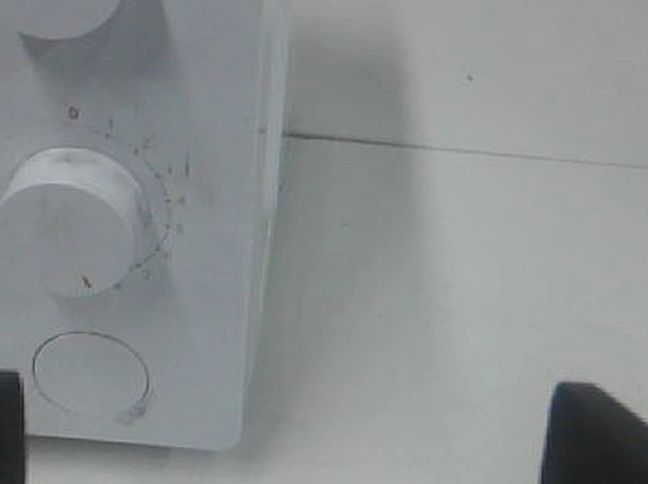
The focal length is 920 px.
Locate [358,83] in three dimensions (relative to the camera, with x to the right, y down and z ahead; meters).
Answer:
(0.022, -0.100, 0.574)

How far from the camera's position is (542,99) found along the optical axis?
0.58 metres

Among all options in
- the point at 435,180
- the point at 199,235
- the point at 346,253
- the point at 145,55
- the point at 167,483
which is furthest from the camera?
the point at 435,180

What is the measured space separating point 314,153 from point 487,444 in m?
0.21

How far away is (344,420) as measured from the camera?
0.34 m

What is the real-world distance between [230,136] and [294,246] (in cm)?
19.1

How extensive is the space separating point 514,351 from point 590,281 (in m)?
0.07

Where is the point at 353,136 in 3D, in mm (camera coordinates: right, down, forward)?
(17, -60, 515)

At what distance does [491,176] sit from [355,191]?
7.8cm

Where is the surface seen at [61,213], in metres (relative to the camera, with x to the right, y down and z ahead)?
(-0.066, -0.007, 0.228)

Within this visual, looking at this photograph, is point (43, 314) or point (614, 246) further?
point (614, 246)

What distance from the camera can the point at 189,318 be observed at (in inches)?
10.54

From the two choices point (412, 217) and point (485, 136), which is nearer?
point (412, 217)

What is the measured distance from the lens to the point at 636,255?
1.448 ft

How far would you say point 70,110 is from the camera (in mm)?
230

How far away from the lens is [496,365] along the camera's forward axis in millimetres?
367

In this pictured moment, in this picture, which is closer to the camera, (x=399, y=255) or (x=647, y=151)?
(x=399, y=255)

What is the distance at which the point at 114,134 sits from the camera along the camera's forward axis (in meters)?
0.23

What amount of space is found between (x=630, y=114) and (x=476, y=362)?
268mm

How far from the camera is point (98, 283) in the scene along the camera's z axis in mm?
240

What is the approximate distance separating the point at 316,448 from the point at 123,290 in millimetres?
100

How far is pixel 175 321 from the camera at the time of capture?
268mm

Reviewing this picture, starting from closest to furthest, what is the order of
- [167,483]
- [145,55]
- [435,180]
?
[145,55], [167,483], [435,180]
